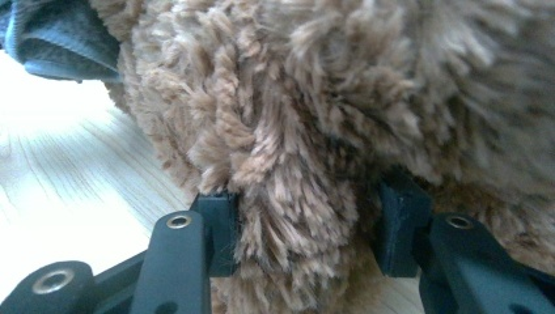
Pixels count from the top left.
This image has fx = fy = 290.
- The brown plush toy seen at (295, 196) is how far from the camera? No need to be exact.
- The depth of the brown plush toy seen at (295, 196) is 7 centimetres.
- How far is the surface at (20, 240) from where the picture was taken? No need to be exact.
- Measured from the camera, the surface at (20, 240) is 16 centimetres away.
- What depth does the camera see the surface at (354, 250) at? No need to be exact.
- The distance between the lens and the surface at (354, 250) is 8 centimetres.
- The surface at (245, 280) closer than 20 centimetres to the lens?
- yes
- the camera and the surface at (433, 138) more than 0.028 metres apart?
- yes
